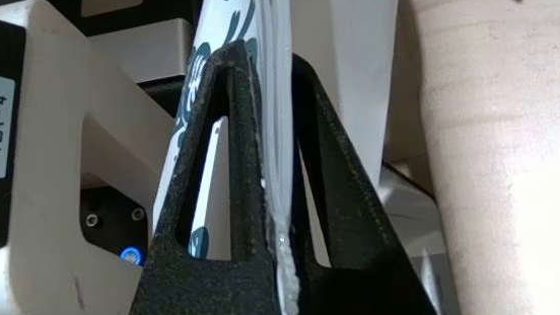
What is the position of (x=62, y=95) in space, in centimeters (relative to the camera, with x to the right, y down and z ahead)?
(-9.6, -2.7, 27.9)

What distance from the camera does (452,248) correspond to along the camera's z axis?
0.333 meters

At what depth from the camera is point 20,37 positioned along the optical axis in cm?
25.1

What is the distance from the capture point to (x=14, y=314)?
0.227 meters

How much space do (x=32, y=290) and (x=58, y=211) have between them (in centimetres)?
3.7

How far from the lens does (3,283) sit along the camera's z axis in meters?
0.223

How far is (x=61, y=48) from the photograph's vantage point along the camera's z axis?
11.13 inches

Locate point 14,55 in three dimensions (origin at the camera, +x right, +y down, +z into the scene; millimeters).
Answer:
(-105, -40, 247)

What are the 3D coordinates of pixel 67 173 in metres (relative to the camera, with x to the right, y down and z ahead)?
(-0.092, 0.007, 0.276)

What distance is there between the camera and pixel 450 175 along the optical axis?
33.8 centimetres

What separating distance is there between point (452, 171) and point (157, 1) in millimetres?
296

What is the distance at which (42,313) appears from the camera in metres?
0.242

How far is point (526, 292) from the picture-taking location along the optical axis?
1.006 feet

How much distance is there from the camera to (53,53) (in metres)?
0.275
